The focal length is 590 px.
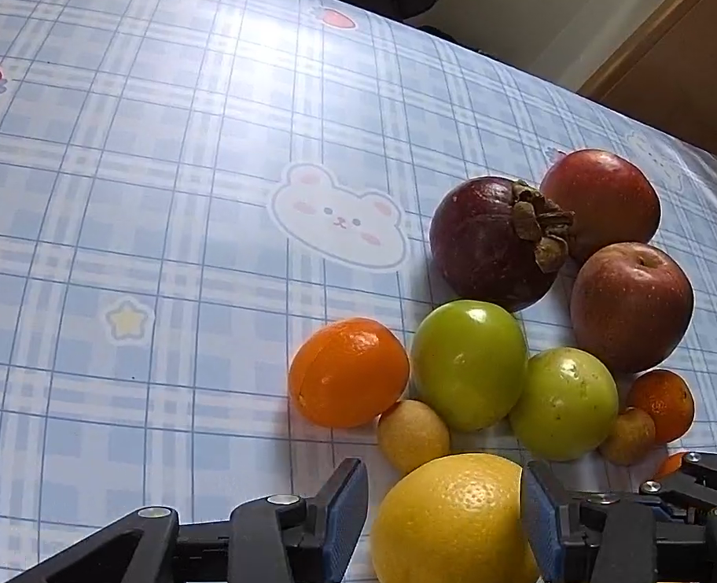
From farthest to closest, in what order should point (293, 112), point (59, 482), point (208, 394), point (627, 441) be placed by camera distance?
1. point (293, 112)
2. point (627, 441)
3. point (208, 394)
4. point (59, 482)

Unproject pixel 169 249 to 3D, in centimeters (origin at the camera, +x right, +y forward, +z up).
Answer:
(-7.4, 22.3, 1.7)

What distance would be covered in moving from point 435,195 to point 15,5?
25.9 cm

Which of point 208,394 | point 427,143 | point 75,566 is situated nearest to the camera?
point 75,566

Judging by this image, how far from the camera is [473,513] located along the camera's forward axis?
0.147 m

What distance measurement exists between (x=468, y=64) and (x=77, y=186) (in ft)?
0.940

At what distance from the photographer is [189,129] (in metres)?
0.258

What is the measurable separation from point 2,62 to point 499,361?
26.6 cm

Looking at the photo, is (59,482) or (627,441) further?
(627,441)

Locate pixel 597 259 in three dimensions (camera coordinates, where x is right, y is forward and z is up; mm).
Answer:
(114, 267, 17)

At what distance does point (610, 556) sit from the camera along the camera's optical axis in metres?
0.076

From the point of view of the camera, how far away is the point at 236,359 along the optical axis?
0.694ft

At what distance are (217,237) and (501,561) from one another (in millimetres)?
162

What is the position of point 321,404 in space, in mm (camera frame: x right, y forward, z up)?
(-13, 194, -37)

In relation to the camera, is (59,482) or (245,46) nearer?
(59,482)

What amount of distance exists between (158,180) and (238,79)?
0.083 m

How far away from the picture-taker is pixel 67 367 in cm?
18.4

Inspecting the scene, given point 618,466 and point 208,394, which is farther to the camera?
point 618,466

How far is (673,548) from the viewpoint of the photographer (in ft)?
0.272

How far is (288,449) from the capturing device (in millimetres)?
202

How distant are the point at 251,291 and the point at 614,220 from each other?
188mm

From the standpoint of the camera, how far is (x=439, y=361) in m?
0.211

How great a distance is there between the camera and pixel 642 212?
11.30 inches
